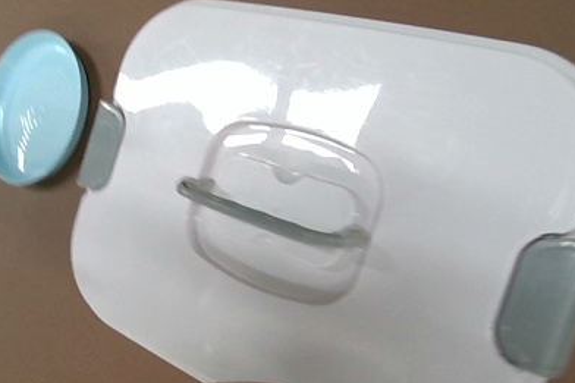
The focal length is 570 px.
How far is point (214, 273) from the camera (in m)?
0.361
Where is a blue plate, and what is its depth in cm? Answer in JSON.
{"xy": [34, 109], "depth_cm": 67.8}
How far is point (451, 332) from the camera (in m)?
0.285
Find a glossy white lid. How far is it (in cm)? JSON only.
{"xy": [487, 138], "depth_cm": 28.4}
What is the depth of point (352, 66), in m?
0.324
